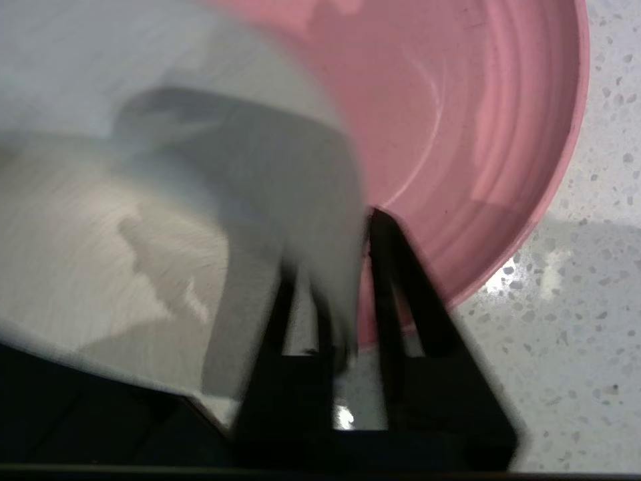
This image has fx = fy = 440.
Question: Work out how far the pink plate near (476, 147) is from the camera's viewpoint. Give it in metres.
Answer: 0.152 m

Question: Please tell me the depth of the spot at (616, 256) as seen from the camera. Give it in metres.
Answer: 0.153 m

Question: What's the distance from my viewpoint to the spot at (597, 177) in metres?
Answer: 0.154 m

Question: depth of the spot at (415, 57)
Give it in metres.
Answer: 0.158 m

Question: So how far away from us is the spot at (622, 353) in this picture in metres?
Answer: 0.153 m

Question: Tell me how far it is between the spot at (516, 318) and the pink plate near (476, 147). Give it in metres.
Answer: 0.062 m

